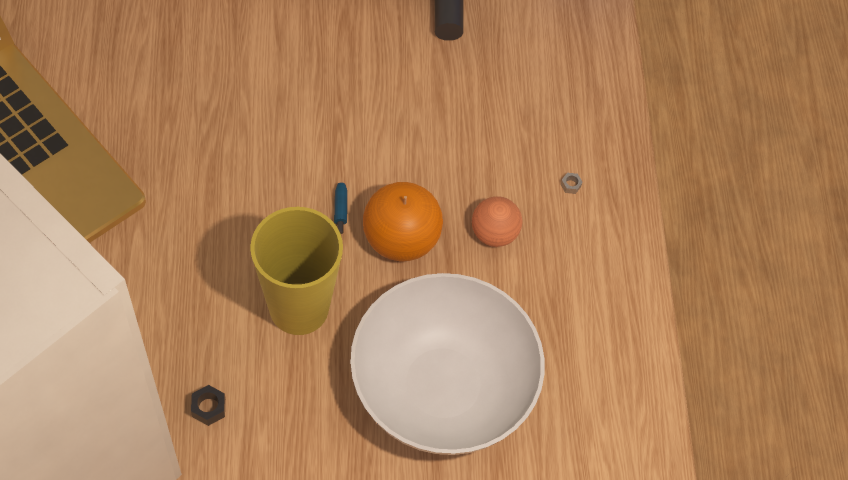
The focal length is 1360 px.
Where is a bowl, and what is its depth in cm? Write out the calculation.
Location: (447, 363)
Edges: (351, 364), (543, 364)
Apparent size = 543 − 351 = 192 px
Real size ≈ 15.0 cm
Depth = focal length × real size / apparent size = 1360 × 15.0 / 192 = 106.2 cm
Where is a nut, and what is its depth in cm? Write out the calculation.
Location: (203, 396)
Edges: (208, 385), (208, 425)
Apparent size = 425 − 385 = 40 px
Real size ≈ 3.2 cm
Depth = focal length × real size / apparent size = 1360 × 3.2 / 40 = 108.8 cm
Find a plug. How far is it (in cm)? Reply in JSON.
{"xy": [340, 206], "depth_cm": 115.8}
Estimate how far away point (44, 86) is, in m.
1.194
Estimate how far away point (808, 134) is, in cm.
204.8
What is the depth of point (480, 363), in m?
1.105
